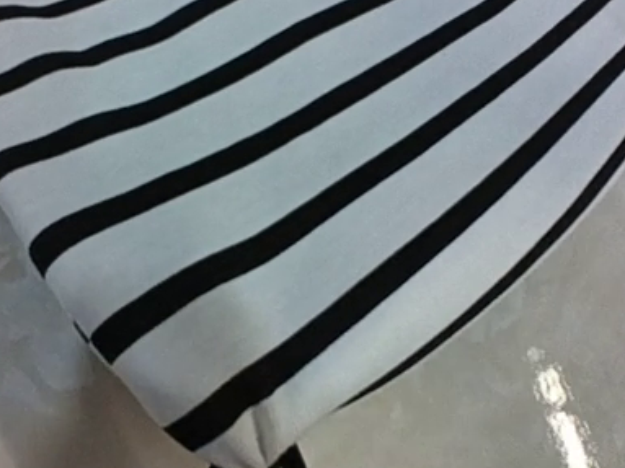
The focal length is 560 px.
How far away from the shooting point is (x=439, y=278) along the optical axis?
114mm

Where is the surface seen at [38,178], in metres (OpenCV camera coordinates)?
(-0.053, -0.010, 0.098)

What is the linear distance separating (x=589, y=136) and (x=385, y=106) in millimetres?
64

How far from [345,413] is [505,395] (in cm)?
5.2

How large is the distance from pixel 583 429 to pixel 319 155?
0.134 m

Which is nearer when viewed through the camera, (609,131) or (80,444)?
(80,444)

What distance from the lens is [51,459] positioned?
115 mm

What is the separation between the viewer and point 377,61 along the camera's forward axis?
126mm

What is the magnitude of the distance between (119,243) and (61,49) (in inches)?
1.80

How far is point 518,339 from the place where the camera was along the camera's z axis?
0.528 ft

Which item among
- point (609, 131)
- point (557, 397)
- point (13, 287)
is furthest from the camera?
point (557, 397)

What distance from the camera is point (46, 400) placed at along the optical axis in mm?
116

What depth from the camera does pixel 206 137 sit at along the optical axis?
0.364ft

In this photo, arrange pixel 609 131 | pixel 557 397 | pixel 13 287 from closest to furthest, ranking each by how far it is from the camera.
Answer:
pixel 13 287, pixel 609 131, pixel 557 397

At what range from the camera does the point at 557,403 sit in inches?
6.45

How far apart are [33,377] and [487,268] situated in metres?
0.106

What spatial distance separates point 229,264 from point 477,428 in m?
0.097

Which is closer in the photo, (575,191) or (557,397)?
(575,191)

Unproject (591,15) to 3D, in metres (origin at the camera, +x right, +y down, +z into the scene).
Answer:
(0.088, -0.065, 0.149)

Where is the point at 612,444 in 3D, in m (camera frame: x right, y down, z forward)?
(0.108, 0.077, 0.172)

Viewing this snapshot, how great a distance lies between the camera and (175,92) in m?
0.111

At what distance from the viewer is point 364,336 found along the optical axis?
0.340 ft

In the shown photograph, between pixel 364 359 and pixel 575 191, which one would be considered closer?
pixel 364 359
